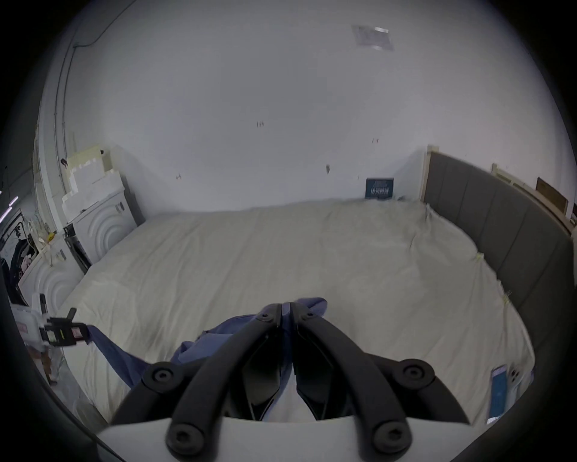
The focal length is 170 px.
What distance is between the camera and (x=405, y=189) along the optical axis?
0.873 meters

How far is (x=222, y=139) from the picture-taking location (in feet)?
2.788

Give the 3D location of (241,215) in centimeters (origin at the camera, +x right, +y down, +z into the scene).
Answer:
(-26.1, -8.8, 92.2)

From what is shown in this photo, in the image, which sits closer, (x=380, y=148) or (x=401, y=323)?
(x=401, y=323)

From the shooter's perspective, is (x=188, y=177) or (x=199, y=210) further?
(x=199, y=210)

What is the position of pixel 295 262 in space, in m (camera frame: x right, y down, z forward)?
(0.021, 0.098, 0.541)

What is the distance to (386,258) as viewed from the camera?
19.04 inches

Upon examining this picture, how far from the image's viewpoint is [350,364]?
4.9 cm

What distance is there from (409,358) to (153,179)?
1665mm

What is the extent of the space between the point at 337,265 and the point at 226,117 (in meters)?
0.933

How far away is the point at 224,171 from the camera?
952 mm

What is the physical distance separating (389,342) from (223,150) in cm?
111.2

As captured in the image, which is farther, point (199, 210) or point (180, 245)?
point (199, 210)

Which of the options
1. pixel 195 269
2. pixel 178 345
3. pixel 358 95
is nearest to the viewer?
pixel 178 345

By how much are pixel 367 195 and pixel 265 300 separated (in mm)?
834

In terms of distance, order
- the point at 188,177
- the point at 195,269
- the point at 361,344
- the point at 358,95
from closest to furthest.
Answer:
the point at 361,344 < the point at 195,269 < the point at 358,95 < the point at 188,177

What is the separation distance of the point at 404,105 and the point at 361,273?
923 millimetres

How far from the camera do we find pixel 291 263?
53.8 cm

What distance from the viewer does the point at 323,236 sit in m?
0.638

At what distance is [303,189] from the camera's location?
967 millimetres

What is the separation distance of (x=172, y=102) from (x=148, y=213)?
0.968 meters

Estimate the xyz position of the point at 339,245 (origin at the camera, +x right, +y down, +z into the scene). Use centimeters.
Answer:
(17.6, 4.8, 58.0)

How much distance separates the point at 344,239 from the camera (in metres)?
0.603
